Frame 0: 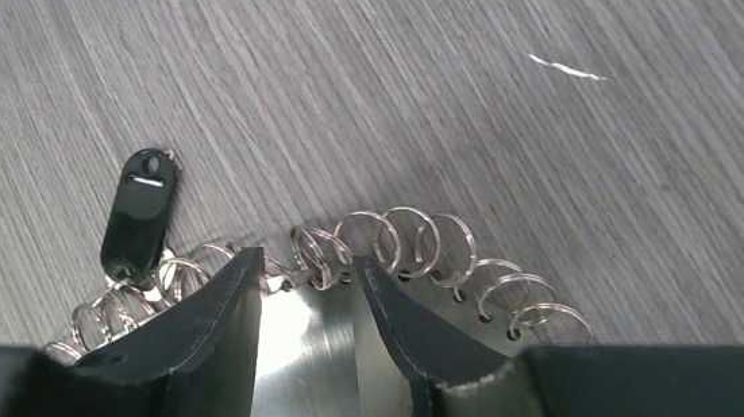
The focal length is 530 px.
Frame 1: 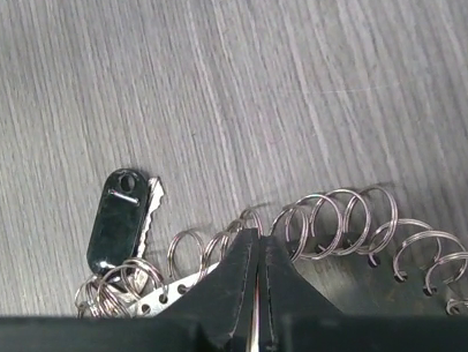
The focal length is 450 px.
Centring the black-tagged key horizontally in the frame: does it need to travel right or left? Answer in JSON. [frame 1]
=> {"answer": "right"}
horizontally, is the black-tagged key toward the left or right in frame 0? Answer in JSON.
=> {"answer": "left"}
